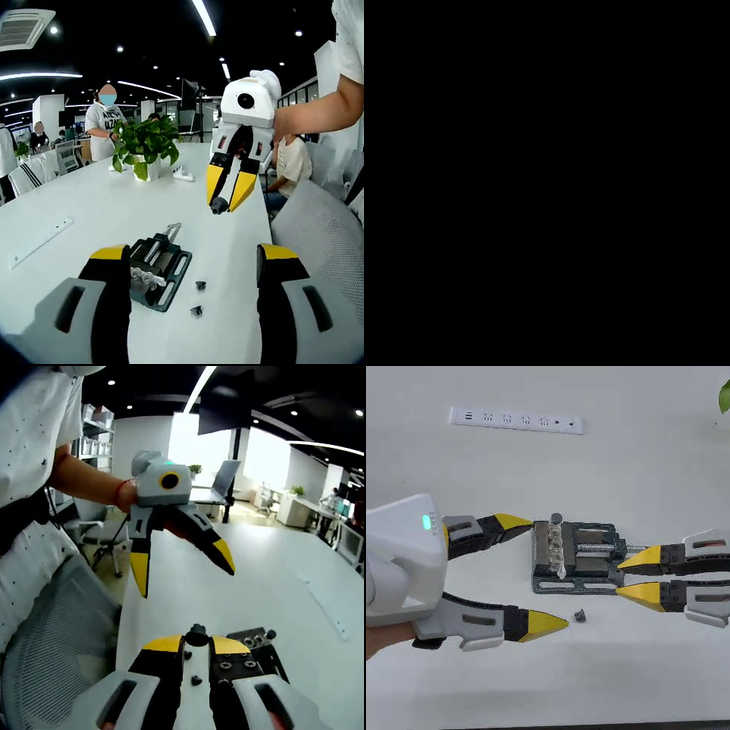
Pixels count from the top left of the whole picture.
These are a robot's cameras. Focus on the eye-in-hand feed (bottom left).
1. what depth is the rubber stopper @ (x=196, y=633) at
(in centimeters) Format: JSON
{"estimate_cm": 11.0}
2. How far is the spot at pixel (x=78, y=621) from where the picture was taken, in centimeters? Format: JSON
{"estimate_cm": 22.8}
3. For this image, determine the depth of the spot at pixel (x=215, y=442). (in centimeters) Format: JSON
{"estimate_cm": 352.5}
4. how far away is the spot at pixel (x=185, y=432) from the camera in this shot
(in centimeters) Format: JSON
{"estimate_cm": 334.5}
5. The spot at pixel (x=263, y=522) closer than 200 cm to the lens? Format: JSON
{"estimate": false}
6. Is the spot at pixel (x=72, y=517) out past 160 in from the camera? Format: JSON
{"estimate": false}
